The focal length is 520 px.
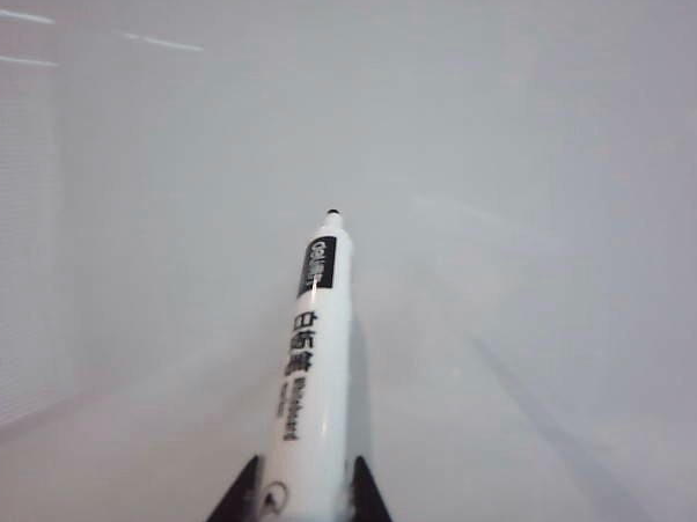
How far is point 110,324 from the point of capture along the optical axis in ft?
0.982

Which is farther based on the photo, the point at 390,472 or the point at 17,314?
the point at 17,314

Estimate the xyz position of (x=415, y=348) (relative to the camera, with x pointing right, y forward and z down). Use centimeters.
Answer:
(2.8, 21.7, 3.6)

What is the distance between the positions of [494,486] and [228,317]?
142 millimetres

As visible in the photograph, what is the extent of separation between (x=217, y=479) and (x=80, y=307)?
127mm

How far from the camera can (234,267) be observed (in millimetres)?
256

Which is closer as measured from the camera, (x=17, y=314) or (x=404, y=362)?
(x=404, y=362)

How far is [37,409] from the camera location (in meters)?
0.349

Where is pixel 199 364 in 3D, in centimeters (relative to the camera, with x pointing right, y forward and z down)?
(-7.6, 27.1, 5.3)

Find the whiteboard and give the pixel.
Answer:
(536,218)

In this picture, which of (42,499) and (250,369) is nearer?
(250,369)

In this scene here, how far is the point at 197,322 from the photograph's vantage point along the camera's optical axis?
0.878 feet

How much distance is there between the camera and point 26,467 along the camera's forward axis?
0.364m

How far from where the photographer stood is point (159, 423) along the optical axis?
0.296 m

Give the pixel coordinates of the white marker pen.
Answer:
[310, 386]

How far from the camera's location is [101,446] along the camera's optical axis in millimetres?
325

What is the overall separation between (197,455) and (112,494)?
87mm

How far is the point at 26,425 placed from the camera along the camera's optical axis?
35.7 centimetres

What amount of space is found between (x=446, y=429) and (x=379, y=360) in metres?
0.039
